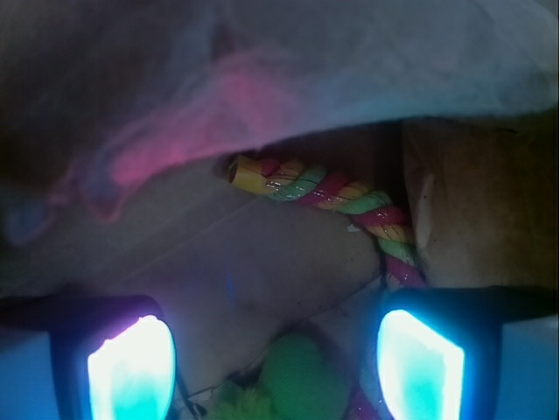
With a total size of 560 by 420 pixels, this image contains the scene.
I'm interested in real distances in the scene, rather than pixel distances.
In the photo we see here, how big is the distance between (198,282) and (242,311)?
0.074 feet

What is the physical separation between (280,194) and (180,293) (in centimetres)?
5.7

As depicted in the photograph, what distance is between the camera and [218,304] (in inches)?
4.73

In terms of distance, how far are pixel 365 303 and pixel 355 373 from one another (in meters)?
0.032

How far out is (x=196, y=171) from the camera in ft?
0.391

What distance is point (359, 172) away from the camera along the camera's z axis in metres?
0.128

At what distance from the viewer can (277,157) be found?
0.398 feet

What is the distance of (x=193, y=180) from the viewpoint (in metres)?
0.119

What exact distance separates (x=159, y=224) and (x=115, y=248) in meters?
0.020

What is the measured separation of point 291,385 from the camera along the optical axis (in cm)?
10.6

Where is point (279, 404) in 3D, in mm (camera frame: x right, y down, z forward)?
(5, 71, 104)

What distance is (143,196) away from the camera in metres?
0.115

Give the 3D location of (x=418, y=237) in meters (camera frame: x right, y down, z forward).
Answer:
(0.065, 0.010, 0.120)

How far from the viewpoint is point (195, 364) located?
11.7cm

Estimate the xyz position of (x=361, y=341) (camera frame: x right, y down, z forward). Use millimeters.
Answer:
(44, 58, 129)

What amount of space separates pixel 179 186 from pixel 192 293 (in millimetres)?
44

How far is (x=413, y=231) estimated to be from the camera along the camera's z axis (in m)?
0.120

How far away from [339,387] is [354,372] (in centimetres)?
1.9
